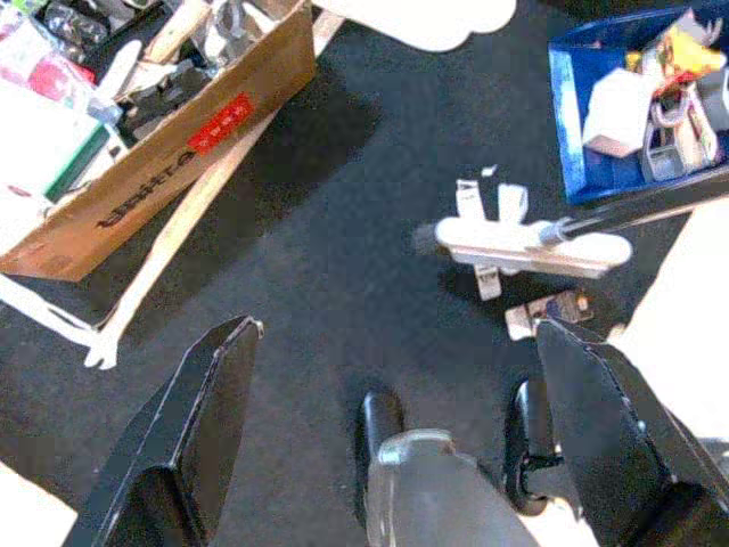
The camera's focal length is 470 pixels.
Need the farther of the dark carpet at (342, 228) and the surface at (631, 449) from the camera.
The dark carpet at (342, 228)
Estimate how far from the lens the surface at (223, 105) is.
Around 554 millimetres
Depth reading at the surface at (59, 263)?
Around 561 millimetres
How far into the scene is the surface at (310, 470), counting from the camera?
Around 637 millimetres
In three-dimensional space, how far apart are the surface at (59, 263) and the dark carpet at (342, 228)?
Around 360 millimetres
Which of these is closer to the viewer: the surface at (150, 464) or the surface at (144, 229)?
The surface at (150, 464)
